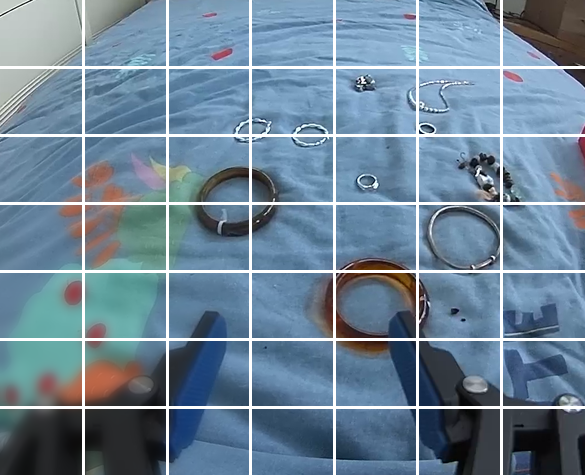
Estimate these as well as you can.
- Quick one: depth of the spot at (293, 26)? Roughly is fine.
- 638 mm
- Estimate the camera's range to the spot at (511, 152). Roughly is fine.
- 340 mm
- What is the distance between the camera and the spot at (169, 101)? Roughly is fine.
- 422 mm
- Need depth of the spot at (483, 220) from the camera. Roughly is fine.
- 281 mm
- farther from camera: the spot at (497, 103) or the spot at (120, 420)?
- the spot at (497, 103)
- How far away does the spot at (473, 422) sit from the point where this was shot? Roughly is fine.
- 63 mm
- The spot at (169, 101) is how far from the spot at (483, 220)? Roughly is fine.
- 408 mm
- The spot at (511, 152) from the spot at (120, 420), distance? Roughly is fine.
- 430 mm
